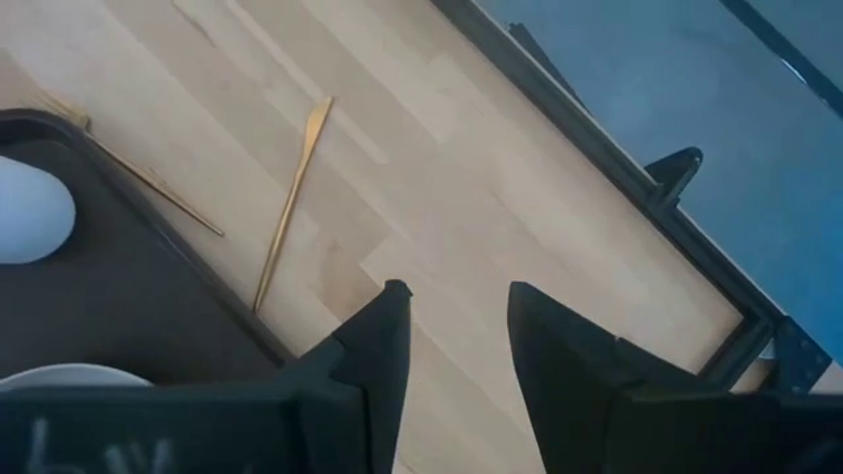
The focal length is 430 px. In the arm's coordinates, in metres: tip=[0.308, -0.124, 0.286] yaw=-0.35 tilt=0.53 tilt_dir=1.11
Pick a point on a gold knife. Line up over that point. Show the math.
Gold knife: pixel (293, 198)
Spot straight below the gripper: (413, 308)
Offset right in the picture ≈ -0.114 m
Offset up in the picture ≈ 0.101 m
Picture right, in the arm's axes = (cos(yaw), sin(yaw)) = (cos(-0.35), sin(-0.35)) = (0.939, -0.343)
Picture up, in the arm's axes = (-sin(yaw), cos(yaw)) = (0.343, 0.939)
Move = offset right · picture right + offset up · picture up = -0.114 · (0.939, -0.343) + 0.101 · (0.343, 0.939) = (-0.072, 0.134) m
Target = tip + move = (0.308, -0.124) + (-0.072, 0.134) = (0.236, 0.010) m
Length of the move = √((-0.072)² + 0.134²) = 0.152 m
Lined up already (within 0.02 m)? 0.152 ≥ 0.02, so no
